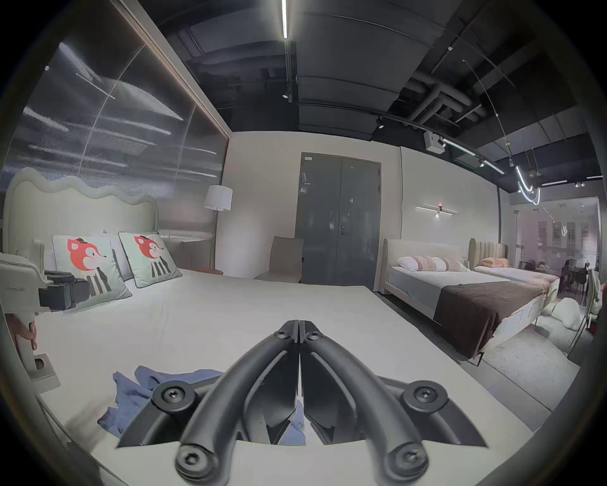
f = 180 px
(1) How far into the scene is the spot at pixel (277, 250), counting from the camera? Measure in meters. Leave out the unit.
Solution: 2.07
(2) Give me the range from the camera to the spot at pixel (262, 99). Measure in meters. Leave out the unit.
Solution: 2.80
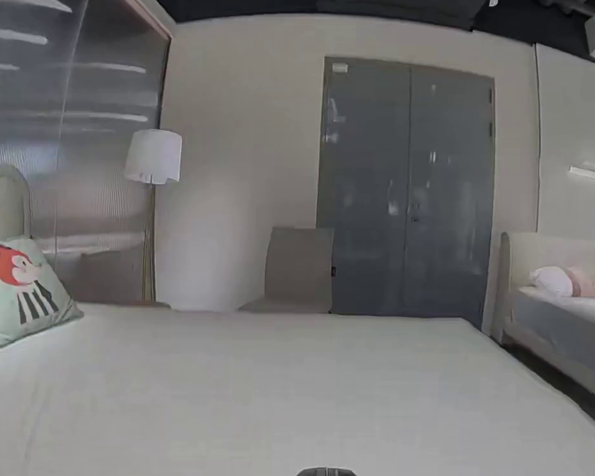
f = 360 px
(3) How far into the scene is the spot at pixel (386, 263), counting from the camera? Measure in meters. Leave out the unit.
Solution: 2.84
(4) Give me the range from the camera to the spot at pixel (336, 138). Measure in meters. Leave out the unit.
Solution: 2.87
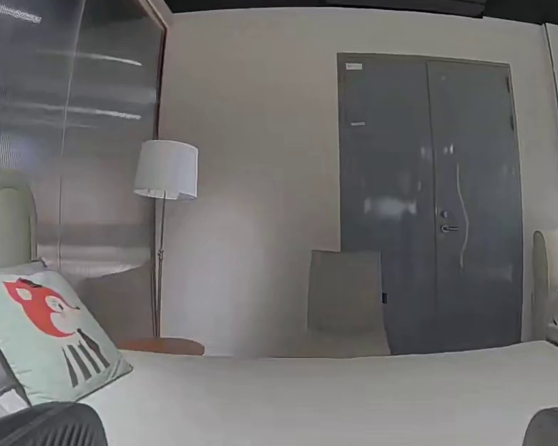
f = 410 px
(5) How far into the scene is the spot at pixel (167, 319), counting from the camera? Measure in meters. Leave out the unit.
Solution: 2.86
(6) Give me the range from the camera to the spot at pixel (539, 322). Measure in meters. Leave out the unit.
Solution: 2.64
